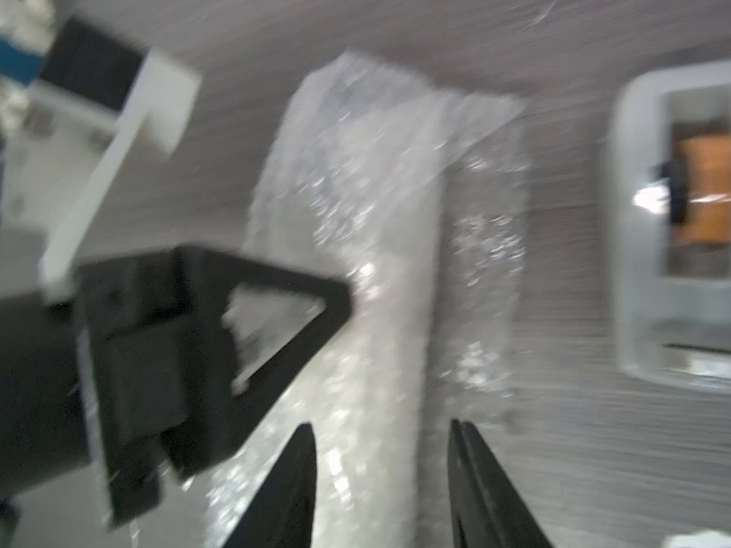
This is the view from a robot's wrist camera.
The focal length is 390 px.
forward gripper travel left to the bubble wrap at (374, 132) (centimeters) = 12.4
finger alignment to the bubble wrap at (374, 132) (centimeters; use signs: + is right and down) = (-1.1, -3.7)
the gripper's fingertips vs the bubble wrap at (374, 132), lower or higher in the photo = lower
